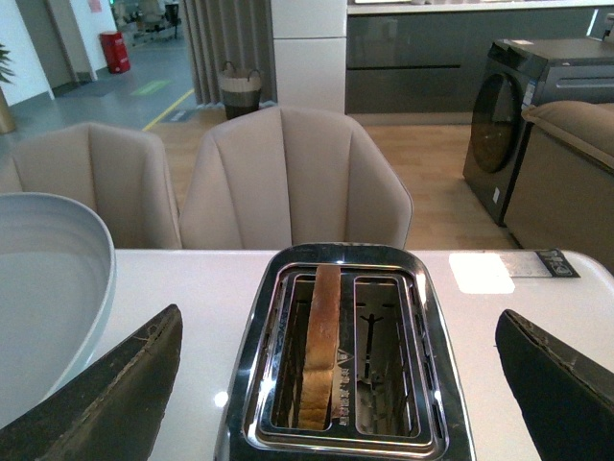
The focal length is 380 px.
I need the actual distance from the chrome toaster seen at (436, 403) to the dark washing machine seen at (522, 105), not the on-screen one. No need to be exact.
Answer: Roughly 79 inches.
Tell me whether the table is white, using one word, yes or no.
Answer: Yes
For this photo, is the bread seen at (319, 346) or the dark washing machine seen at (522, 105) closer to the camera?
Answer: The bread.
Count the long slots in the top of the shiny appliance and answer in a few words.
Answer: Two slots
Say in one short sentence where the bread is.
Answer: The bread is in the left slot of the toaster.
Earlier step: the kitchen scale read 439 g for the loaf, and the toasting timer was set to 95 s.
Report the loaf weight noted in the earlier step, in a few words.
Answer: 439 g
